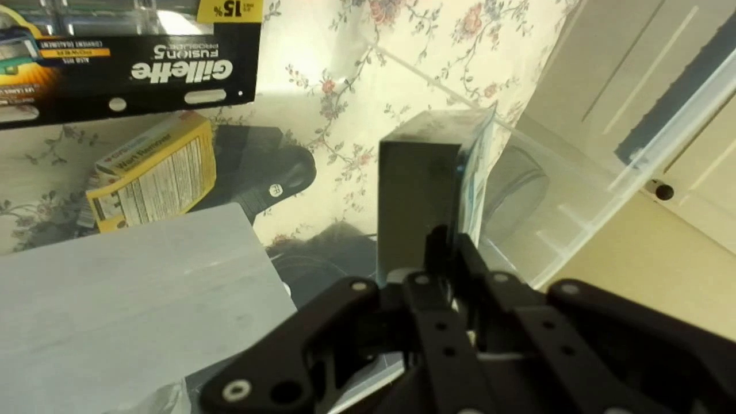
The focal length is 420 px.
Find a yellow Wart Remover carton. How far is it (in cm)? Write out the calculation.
Position in the image: (156, 172)
Opposite edges: (94, 217), (213, 141)
Span in the image = sqrt((213 - 94)**2 + (217 - 141)**2) = 141 px
True span ~ 10.9 cm
Depth = focal length * true span / span in the image = 420 * 10.9 / 141 = 32.5 cm
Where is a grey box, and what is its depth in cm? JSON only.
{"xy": [414, 190], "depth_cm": 14.1}
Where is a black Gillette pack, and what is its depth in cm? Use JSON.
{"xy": [190, 75], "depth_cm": 30.3}
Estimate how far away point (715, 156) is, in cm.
145.3
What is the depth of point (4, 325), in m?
0.21
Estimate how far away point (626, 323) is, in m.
0.10
